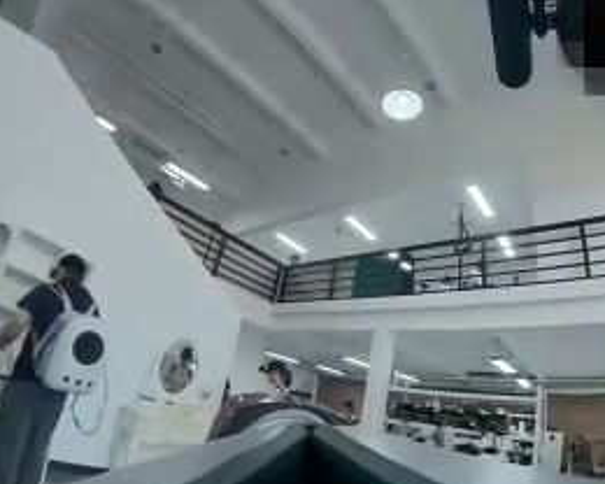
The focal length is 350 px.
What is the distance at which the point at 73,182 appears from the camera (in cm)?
289.1

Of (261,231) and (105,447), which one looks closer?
(105,447)

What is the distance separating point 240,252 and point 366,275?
7.553 feet

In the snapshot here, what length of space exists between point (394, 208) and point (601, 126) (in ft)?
13.93

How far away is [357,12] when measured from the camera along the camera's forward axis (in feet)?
15.62

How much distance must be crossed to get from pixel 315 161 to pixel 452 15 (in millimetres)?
4112

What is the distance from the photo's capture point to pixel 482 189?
632.1 cm

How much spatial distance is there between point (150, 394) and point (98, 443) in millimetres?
677

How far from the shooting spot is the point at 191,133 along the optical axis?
7498 millimetres

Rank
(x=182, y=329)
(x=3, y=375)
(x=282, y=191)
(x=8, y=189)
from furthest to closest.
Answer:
(x=282, y=191)
(x=182, y=329)
(x=8, y=189)
(x=3, y=375)

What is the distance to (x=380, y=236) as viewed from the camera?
856.0 centimetres

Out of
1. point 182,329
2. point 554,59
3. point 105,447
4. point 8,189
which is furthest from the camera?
point 554,59

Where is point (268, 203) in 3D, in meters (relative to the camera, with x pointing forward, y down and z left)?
(8.372, -0.924, 0.806)

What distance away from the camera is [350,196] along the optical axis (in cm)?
678.2

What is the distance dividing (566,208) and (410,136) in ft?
10.08

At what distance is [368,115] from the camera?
636.3cm

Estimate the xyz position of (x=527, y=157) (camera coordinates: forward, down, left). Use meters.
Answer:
(4.703, -1.290, -3.350)

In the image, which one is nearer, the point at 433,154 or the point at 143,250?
the point at 143,250

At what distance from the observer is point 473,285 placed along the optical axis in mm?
4549

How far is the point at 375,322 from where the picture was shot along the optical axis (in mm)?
4855

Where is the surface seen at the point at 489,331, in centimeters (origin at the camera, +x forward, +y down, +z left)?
(387.4, 106.9, -225.4)

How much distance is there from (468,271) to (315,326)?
8.384 ft

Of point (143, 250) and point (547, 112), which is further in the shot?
point (547, 112)
